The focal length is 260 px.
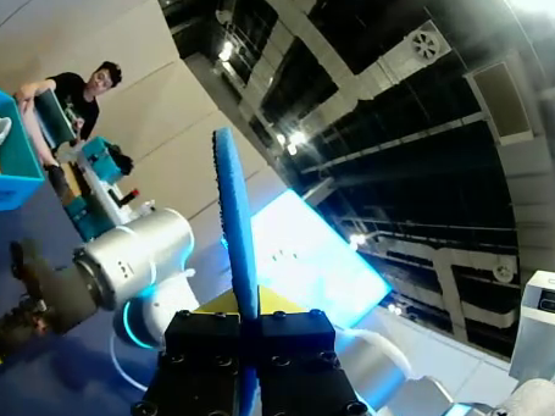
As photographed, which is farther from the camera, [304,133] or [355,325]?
[304,133]

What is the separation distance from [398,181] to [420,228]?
1.241 meters

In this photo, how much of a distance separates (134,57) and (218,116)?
1069 millimetres

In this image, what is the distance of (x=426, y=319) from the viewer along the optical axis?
6106mm

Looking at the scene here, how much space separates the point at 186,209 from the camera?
2077 millimetres

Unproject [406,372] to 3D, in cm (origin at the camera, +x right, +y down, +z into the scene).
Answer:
(17.9, 22.5, 26.5)

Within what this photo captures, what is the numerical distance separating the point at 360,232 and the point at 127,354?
6.964 metres

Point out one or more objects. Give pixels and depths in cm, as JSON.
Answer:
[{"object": "insole", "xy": [233, 217], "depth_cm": 8.3}]

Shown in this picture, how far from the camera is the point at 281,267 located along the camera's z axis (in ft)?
5.422

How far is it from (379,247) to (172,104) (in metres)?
6.172

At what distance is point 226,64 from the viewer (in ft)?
20.326

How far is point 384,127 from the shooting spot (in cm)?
435.4

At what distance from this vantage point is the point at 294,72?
4981 millimetres

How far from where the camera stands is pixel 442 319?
586.3 cm

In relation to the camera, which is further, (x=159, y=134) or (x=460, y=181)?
(x=460, y=181)

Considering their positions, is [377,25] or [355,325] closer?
[355,325]

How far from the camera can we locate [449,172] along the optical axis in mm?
3796

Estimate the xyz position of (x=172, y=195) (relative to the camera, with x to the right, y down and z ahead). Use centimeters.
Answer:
(-88.8, -9.5, 206.6)
